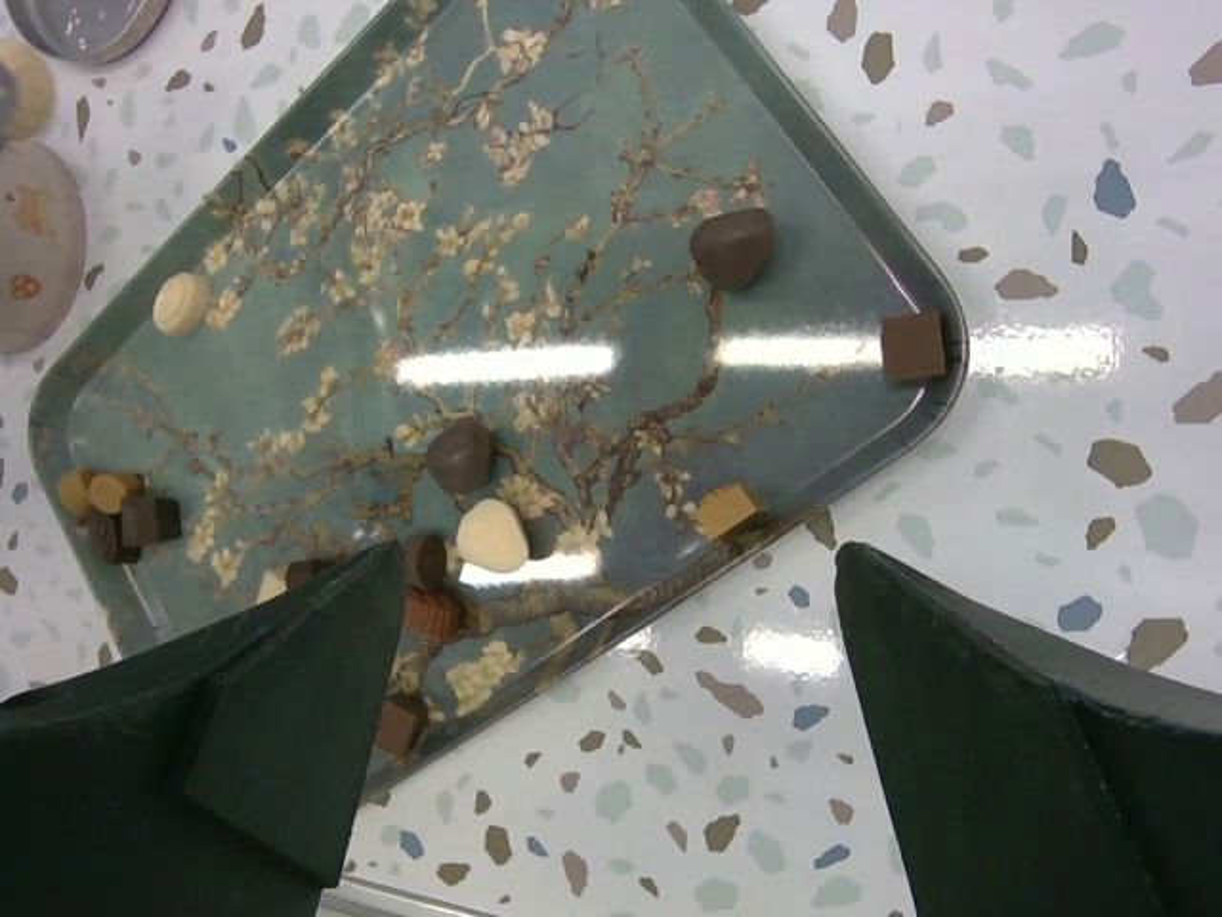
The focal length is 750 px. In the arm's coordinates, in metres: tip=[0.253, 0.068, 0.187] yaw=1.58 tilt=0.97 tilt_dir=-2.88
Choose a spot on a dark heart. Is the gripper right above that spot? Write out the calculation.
Dark heart: at (732, 243)
Going straight down, the gripper lands at: (761, 532)
Offset right in the image ≈ -0.007 m
Offset up in the image ≈ 0.110 m
Image right, in the arm's axes = (cos(yaw), sin(yaw)) = (cos(1.58), sin(1.58)) = (-0.009, 1.000)
Image up, in the arm's axes = (-sin(yaw), cos(yaw)) = (-1.000, -0.009)
Move = offset right * image right + offset up * image up = -0.007 * (-0.009, 1.000) + 0.110 * (-1.000, -0.009) = (-0.110, -0.008) m
Goal = tip + move = (0.253, 0.068) + (-0.110, -0.008) = (0.143, 0.060) m
Distance to move = sqrt((-0.110)^2 + (-0.008)^2) = 0.110 m
Lined up (within 0.02 m)? 0.110 >= 0.02, so no
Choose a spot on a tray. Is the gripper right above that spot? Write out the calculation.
Tray: at (451, 237)
Going straight down, the gripper lands at: (761, 532)
Offset right in the image ≈ -0.146 m
Offset up in the image ≈ 0.137 m
Image right, in the arm's axes = (cos(yaw), sin(yaw)) = (cos(1.58), sin(1.58)) = (-0.009, 1.000)
Image up, in the arm's axes = (-sin(yaw), cos(yaw)) = (-1.000, -0.009)
Move = offset right * image right + offset up * image up = -0.146 * (-0.009, 1.000) + 0.137 * (-1.000, -0.009) = (-0.136, -0.147) m
Goal = tip + move = (0.253, 0.068) + (-0.136, -0.147) = (0.117, -0.079) m
Distance to move = sqrt((-0.136)^2 + (-0.147)^2) = 0.200 m
Lined up (within 0.02 m)? 0.200 >= 0.02, so no
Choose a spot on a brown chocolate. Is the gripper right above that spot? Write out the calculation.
Brown chocolate: at (461, 453)
Going straight down, the gripper lands at: (761, 532)
Offset right in the image ≈ -0.127 m
Offset up in the image ≈ 0.033 m
Image right, in the arm's axes = (cos(yaw), sin(yaw)) = (cos(1.58), sin(1.58)) = (-0.009, 1.000)
Image up, in the arm's axes = (-sin(yaw), cos(yaw)) = (-1.000, -0.009)
Move = offset right * image right + offset up * image up = -0.127 * (-0.009, 1.000) + 0.033 * (-1.000, -0.009) = (-0.032, -0.127) m
Goal = tip + move = (0.253, 0.068) + (-0.032, -0.127) = (0.221, -0.059) m
Distance to move = sqrt((-0.032)^2 + (-0.127)^2) = 0.131 m
Lined up (within 0.02 m)? 0.131 >= 0.02, so no
